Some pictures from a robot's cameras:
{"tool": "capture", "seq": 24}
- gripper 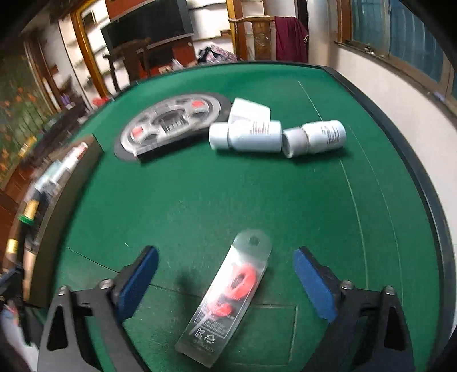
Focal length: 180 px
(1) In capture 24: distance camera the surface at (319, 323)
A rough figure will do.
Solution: Approx. 92 mm.
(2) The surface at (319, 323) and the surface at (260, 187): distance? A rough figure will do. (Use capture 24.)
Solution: Approx. 134 mm.
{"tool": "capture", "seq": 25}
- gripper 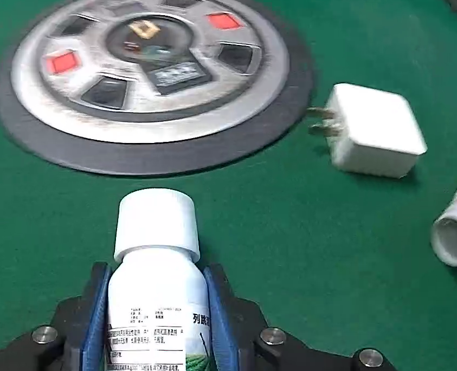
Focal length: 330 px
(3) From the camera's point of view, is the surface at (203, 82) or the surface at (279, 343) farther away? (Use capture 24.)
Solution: The surface at (203, 82).
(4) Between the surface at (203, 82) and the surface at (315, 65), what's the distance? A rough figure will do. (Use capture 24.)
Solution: Approx. 415 mm.
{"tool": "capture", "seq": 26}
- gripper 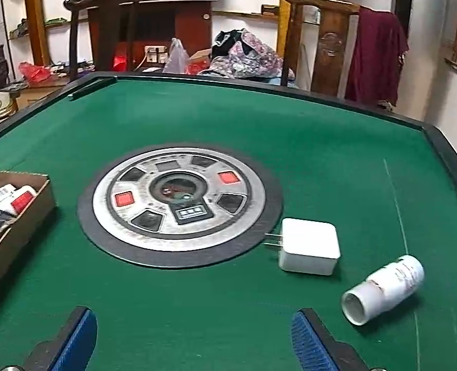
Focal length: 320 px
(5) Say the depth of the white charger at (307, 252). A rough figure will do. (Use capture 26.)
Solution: Approx. 252 mm.
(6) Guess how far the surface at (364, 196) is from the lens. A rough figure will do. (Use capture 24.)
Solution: Approx. 145 mm.
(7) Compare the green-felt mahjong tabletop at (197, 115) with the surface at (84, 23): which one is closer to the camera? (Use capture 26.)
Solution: The green-felt mahjong tabletop at (197, 115).
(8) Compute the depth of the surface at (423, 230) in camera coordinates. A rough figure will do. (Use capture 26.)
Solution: Approx. 322 mm.
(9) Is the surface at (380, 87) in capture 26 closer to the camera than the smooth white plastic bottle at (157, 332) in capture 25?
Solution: No.
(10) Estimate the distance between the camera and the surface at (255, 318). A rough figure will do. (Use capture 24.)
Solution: Approx. 105 mm.
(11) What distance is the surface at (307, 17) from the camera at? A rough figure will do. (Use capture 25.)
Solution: Approx. 263 mm.
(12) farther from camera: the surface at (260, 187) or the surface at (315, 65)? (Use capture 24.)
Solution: The surface at (315, 65).
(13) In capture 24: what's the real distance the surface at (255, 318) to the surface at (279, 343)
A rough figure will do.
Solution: Approx. 29 mm.
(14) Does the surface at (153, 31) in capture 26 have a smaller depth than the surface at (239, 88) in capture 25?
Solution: No.
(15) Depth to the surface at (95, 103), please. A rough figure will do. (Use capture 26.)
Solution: Approx. 591 mm.
